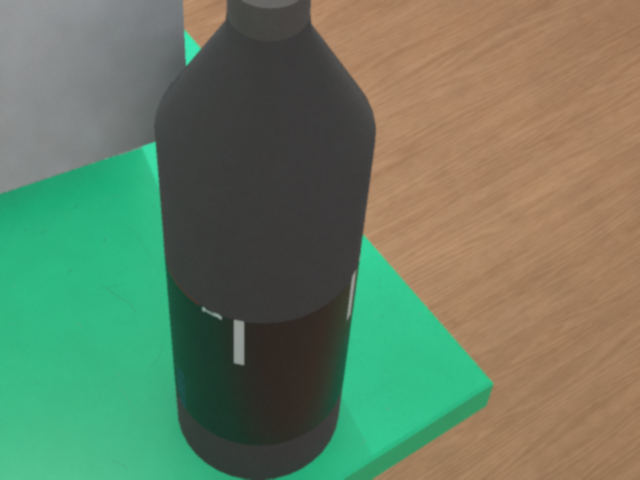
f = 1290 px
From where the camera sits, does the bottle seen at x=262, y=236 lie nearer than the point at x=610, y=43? yes
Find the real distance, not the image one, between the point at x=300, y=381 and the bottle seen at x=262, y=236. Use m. 0.12
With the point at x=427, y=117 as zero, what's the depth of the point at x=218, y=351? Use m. -1.31
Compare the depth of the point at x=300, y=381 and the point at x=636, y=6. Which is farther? point at x=636, y=6
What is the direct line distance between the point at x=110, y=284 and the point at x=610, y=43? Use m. 1.41
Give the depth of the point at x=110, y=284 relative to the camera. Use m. 0.74
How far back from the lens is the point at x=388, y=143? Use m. 1.85
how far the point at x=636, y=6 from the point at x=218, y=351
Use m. 1.62
